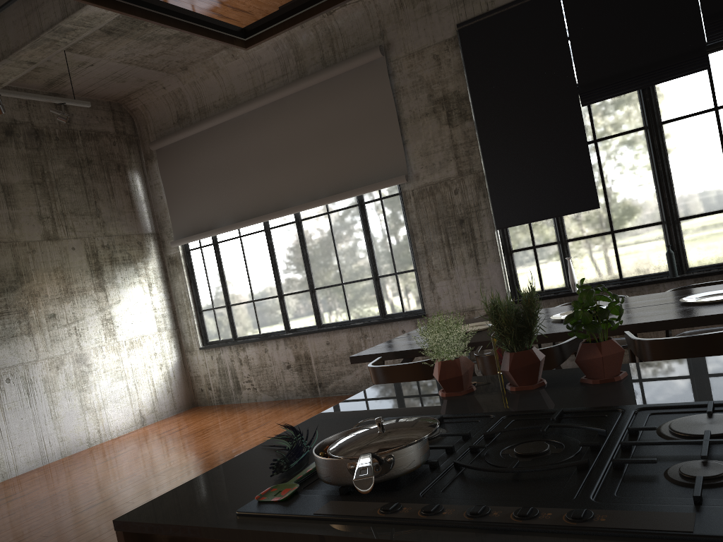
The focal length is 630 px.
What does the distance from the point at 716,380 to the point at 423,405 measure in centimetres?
83

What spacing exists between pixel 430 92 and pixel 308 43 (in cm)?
200

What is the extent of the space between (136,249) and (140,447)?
11.3 ft

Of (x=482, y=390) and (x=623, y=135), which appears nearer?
(x=482, y=390)

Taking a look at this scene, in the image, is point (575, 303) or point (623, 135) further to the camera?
point (623, 135)

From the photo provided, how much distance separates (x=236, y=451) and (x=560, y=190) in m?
4.75

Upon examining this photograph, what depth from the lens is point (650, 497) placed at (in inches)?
40.3

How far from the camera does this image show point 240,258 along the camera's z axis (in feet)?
32.6

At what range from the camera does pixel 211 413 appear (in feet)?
32.1

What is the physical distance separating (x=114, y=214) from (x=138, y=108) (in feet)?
6.19

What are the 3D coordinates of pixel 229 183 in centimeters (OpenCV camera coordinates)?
(-203, -167, 966)

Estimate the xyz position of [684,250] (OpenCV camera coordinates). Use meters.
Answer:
(3.45, -0.44, 6.68)

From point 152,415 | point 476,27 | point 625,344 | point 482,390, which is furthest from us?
point 152,415

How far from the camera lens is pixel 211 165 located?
32.2 feet

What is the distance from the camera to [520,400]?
5.98 ft

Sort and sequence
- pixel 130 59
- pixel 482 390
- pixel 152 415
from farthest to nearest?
pixel 152 415, pixel 130 59, pixel 482 390

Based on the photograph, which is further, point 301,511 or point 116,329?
point 116,329

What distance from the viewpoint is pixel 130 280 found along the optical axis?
10.0 metres

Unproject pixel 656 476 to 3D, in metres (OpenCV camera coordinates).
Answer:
(0.52, 0.33, 1.11)

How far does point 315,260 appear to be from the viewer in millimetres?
9191

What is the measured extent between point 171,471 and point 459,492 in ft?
20.3

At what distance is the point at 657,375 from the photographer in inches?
70.6

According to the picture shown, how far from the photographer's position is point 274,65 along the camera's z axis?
29.5ft
